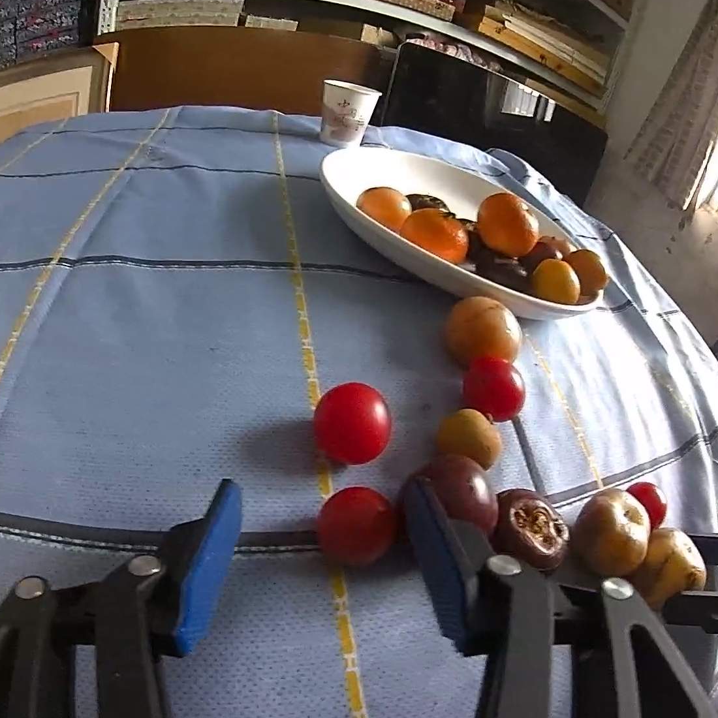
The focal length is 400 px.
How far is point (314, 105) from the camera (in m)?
1.04
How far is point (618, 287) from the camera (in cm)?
33.7
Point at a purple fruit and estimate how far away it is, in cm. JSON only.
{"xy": [463, 493], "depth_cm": 12.6}
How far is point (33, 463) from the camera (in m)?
0.13
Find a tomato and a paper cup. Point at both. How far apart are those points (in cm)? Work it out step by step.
Tomato: pixel (356, 525), depth ~ 12.2 cm
Paper cup: pixel (350, 109), depth ~ 39.9 cm
Difference in the image plane ~ 38.2 cm
Depth difference = 39.9 - 12.2 = 27.7 cm
Total distance = sqrt(difference in the image plane**2 + depth difference**2) = sqrt(38.2**2 + 27.7**2) = 47.2 cm
